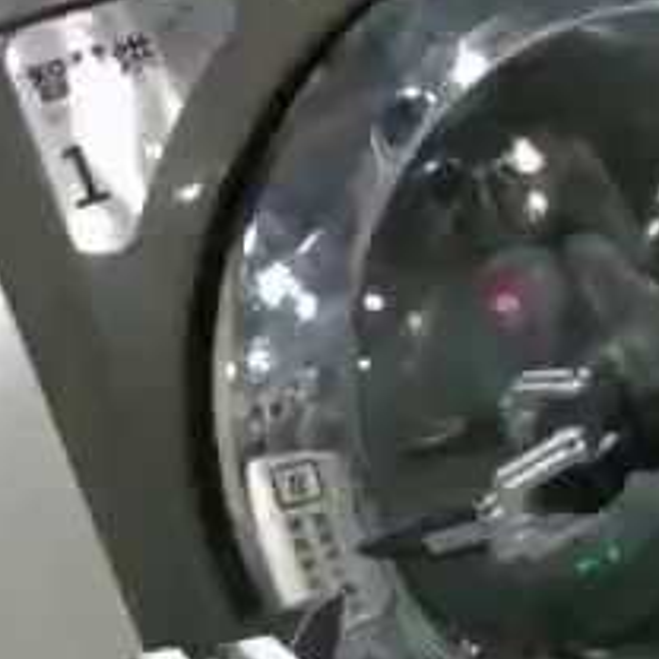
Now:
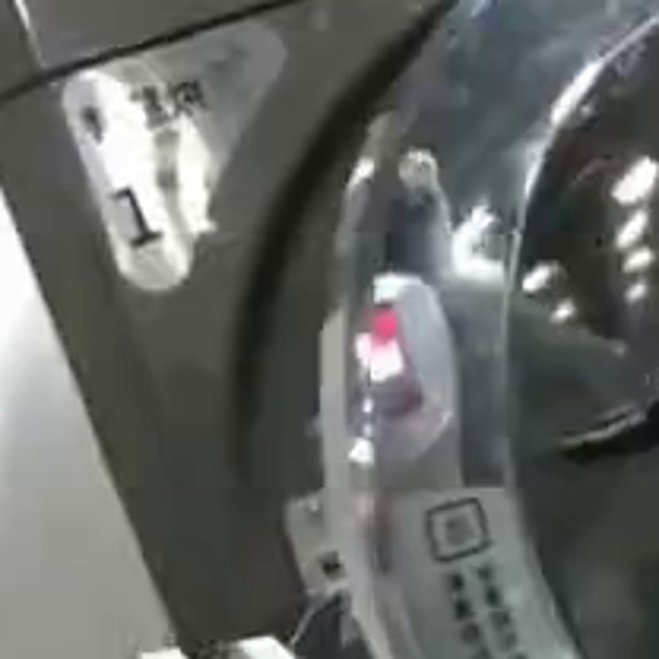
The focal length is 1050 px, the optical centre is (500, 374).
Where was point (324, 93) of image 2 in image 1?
[278, 53]
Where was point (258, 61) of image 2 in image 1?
[208, 20]
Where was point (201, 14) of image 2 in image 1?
out of view
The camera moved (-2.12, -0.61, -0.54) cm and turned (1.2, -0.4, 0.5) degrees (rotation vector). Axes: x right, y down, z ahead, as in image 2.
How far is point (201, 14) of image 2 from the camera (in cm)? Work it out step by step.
In image 1: out of view, so can't triangulate
Depth ~ 55.8 cm
